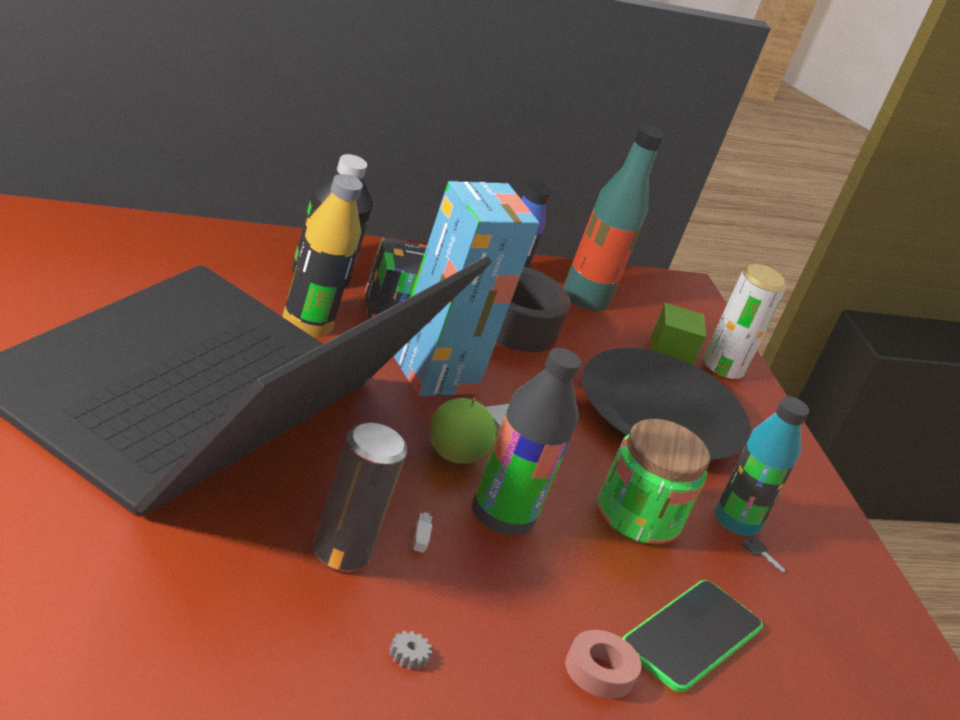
From where the picture was taken, the key near (760, 550) is about 1.68 m away.
Measured point to point, the bottle near (762, 469) and the key near (760, 550) are 0.09 m apart.
The depth of the bottle near (762, 469) is 1.65 m.
